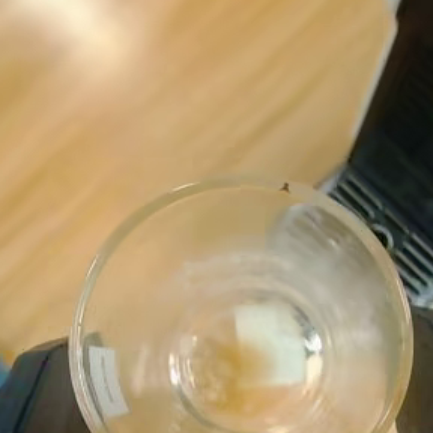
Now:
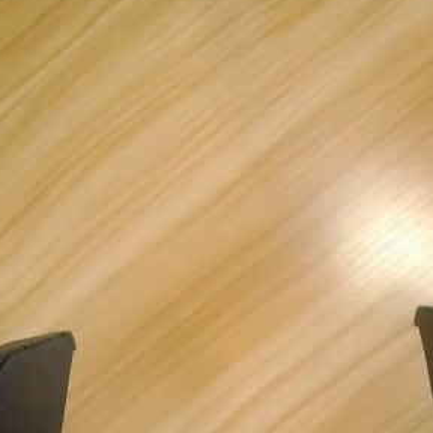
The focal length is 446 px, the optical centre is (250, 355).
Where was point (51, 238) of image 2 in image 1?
out of view
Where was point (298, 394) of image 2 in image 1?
out of view
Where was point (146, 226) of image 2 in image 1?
out of view
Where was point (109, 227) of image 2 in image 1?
out of view
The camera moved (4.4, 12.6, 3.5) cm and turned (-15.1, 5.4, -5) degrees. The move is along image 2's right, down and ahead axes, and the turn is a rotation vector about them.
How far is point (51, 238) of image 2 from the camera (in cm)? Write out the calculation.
In image 1: out of view, so can't triangulate
Estimated depth ≈ 22.4 cm
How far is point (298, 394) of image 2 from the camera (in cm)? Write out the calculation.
In image 1: out of view, so can't triangulate
Estimated depth ≈ 24.8 cm
